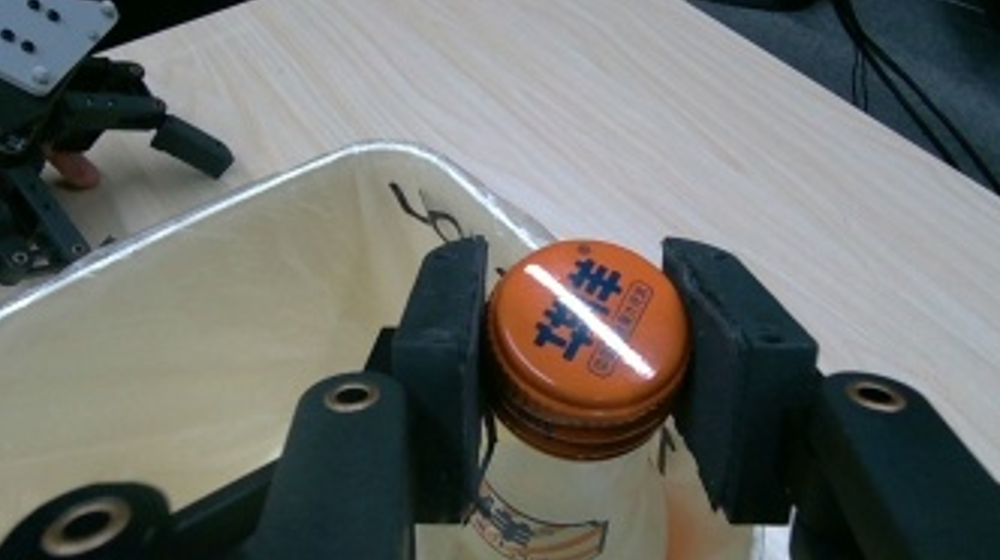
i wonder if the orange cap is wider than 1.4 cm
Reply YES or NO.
YES
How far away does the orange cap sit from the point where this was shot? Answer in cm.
8.6 cm
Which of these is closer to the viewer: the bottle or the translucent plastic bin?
the bottle
